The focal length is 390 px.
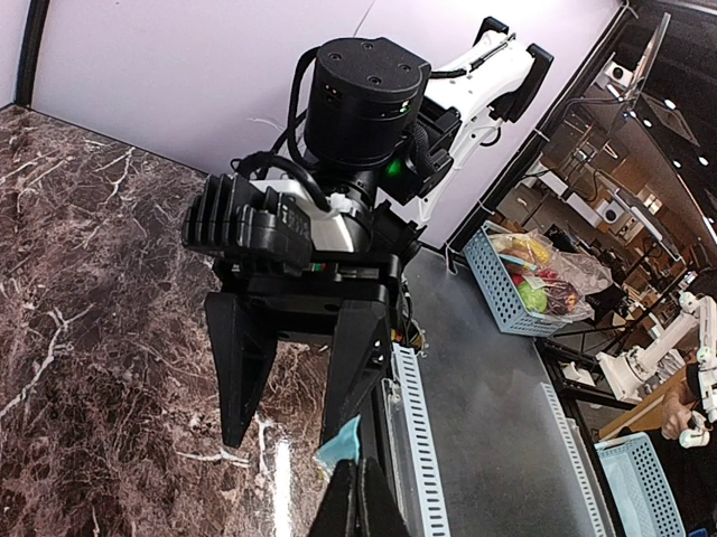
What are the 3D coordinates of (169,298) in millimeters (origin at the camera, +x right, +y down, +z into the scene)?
(-212, 33, 422)

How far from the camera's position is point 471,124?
0.446 m

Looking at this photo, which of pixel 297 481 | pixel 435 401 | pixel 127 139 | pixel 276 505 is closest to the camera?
pixel 276 505

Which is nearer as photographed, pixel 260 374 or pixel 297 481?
pixel 260 374

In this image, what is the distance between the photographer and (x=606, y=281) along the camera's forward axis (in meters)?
0.791

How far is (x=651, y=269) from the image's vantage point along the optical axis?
3.730 meters

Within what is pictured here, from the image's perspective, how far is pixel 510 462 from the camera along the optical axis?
1.612ft

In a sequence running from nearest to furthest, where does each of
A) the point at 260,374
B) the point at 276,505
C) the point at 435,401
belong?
the point at 260,374 → the point at 276,505 → the point at 435,401

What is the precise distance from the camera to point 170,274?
446 millimetres

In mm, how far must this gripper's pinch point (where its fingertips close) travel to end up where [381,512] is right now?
28

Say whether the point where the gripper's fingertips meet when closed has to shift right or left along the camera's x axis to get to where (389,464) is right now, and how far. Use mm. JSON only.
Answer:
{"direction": "right", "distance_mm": 44}

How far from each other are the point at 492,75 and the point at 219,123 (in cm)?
51.1

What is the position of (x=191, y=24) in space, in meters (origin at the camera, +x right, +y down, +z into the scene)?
(-0.273, -0.426, 0.532)

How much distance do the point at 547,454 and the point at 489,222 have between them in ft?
1.800

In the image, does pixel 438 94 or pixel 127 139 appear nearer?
pixel 438 94

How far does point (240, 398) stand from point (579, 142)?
0.812 m

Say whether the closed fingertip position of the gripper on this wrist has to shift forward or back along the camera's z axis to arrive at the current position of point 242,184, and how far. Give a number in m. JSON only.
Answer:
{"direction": "forward", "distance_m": 0.023}

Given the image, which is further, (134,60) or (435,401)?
(134,60)

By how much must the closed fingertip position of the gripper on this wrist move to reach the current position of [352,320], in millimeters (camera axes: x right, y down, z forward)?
(-1, -31, 80)

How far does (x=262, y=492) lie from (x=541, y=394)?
0.580 m

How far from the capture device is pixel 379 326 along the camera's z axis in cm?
17.3

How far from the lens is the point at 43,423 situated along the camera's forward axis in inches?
9.61

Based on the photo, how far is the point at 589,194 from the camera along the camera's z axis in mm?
724

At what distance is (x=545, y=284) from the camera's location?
74.1cm

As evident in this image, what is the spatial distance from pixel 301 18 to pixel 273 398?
0.581 m

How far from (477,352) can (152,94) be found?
768mm

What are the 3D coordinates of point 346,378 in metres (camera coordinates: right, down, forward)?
(-0.001, 0.049, 0.167)
